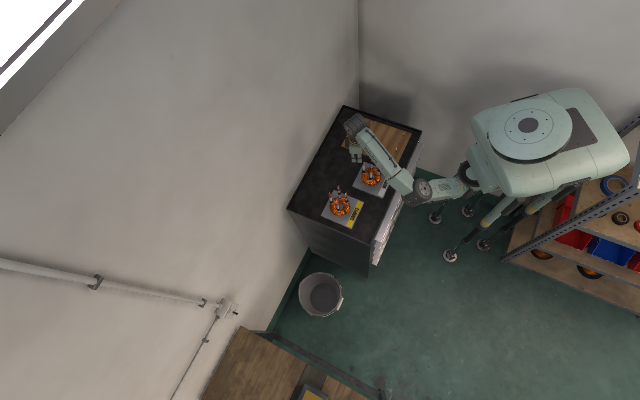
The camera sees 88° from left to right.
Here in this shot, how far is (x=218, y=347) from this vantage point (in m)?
1.60

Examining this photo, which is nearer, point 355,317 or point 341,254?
point 341,254

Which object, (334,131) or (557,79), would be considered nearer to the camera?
(557,79)

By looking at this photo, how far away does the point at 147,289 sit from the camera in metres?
0.93

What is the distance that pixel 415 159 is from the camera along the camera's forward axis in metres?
1.74

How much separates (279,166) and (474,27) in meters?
0.99

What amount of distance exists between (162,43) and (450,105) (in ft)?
5.13

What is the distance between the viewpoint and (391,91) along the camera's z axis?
1.96 meters

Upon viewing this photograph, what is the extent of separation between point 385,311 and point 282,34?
1.92 metres

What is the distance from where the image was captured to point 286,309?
2430 mm

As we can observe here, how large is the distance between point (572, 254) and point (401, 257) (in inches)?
40.03

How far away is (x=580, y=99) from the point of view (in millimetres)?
1303

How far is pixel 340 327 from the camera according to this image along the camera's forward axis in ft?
7.68

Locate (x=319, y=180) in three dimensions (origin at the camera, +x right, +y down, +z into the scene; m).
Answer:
(-0.003, -0.100, 1.719)

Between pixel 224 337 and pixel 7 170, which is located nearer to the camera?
pixel 7 170

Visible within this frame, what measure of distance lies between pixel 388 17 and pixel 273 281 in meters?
1.52

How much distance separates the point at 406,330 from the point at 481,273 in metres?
0.67

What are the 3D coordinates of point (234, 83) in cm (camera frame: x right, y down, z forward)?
(-24.3, -33.1, 94.8)

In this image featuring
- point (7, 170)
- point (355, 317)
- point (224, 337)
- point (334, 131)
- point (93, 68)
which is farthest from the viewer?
point (355, 317)

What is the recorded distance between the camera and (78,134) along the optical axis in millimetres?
602

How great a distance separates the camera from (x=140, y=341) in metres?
1.01

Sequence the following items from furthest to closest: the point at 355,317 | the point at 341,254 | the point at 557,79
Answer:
the point at 355,317 → the point at 341,254 → the point at 557,79

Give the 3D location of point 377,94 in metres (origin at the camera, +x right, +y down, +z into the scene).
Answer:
(0.351, -0.643, 2.037)
